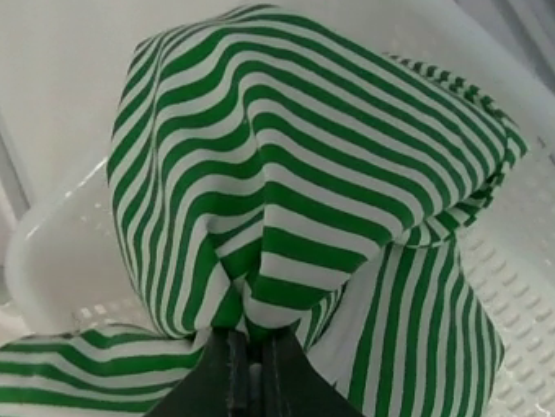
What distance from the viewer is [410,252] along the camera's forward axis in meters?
0.176

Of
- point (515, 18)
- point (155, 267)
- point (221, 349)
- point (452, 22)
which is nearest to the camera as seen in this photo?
point (221, 349)

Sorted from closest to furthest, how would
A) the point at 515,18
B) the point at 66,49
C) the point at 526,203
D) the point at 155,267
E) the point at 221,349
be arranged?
the point at 221,349 < the point at 155,267 < the point at 526,203 < the point at 515,18 < the point at 66,49

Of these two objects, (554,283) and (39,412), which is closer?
(39,412)

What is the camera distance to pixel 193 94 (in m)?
0.153

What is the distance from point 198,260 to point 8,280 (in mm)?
230

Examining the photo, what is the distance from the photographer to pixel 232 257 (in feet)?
0.441

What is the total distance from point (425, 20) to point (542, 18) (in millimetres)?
138

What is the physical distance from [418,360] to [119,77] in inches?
13.69

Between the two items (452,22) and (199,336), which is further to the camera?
(452,22)

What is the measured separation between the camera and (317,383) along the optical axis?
3.90 inches

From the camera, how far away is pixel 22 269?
0.328 m

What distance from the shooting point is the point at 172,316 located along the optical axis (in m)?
0.140

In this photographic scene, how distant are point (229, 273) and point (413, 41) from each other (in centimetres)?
25.1

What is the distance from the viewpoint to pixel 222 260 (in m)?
0.135

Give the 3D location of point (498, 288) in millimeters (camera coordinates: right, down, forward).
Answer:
(133, 48, 384)

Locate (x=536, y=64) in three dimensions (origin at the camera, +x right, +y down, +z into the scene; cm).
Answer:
(16.5, -9.1, 41.7)

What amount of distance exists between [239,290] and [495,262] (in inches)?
11.38

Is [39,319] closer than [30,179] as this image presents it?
Yes

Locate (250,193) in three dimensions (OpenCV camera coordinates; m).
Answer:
(-0.006, -0.003, 0.138)

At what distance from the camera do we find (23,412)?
13.8 centimetres

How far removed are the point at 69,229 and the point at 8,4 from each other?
0.228m

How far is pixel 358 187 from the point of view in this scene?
14.6 cm
